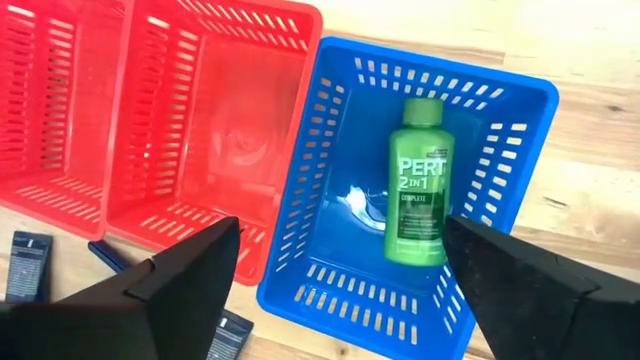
Prompt: Quick one: depth of the green bottle at <420, 182>?
(a) 0.110 m (b) 0.186 m (c) 0.316 m
Response: b

Prompt: The blue basket at <330, 150> is it farther from camera than the point at <406, 185>?
(a) Yes (b) No
Response: a

Prompt: Camera distance of the point at <228, 250>?
(a) 0.139 m (b) 0.204 m (c) 0.095 m
Response: c

Prompt: How far away does the point at <278, 287> sit from the point where this was shot?
(a) 0.119 m (b) 0.071 m (c) 0.198 m (d) 0.043 m
Response: c

